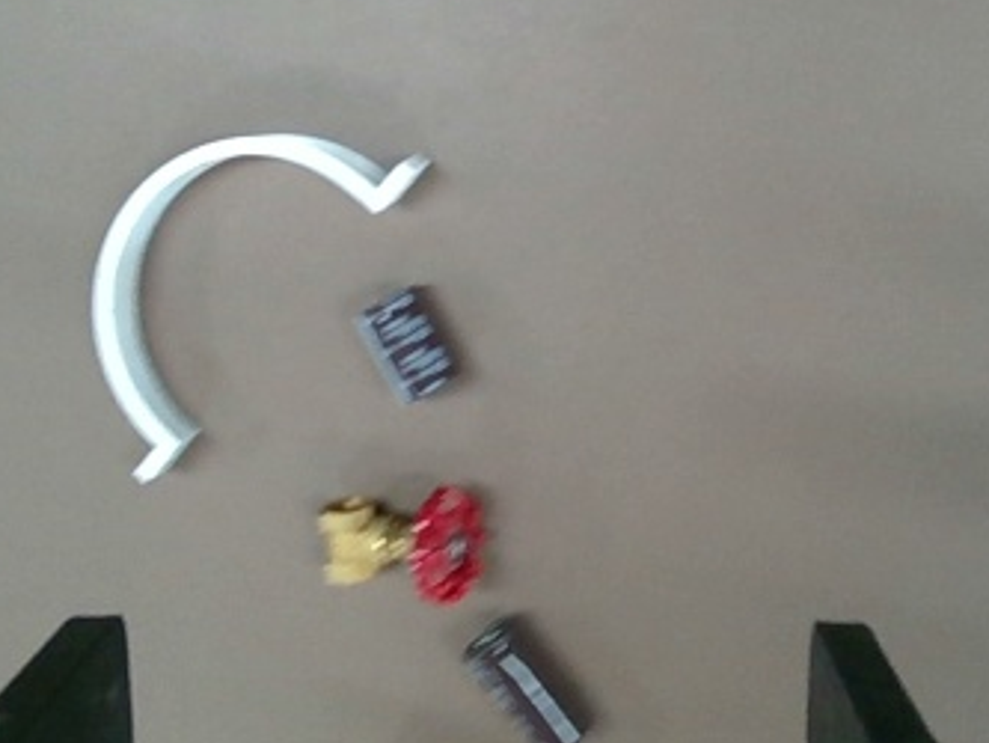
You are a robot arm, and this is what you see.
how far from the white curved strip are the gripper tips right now 0.411m
